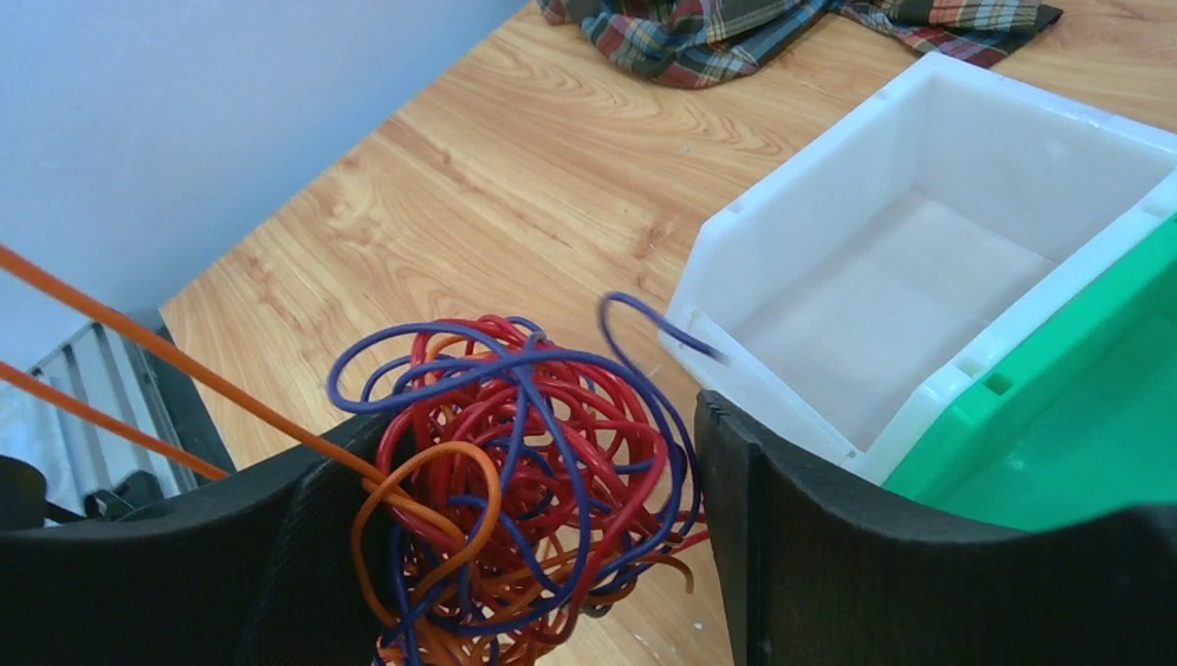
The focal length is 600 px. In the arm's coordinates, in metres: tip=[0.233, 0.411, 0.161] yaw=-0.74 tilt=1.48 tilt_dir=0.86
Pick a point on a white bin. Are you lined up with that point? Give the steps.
White bin: pixel (888, 262)
Where the gripper would land if lowered vertically: (668, 558)
Gap right in the picture ≈ 0.128 m
Gap up in the picture ≈ 0.139 m
Picture right, in the arm's axes = (cos(yaw), sin(yaw)) = (cos(-0.74), sin(-0.74)) = (0.738, -0.674)
Picture up, in the arm's axes = (-sin(yaw), cos(yaw)) = (0.674, 0.738)
Move = gap right × picture right + gap up × picture up = 0.128 × (0.738, -0.674) + 0.139 × (0.674, 0.738) = (0.188, 0.016) m
Goal = tip + move = (0.233, 0.411) + (0.188, 0.016) = (0.421, 0.427) m
Distance to move = √(0.188² + 0.016²) = 0.189 m
Lined up (within 0.02 m)? 0.189 ≥ 0.02, so no
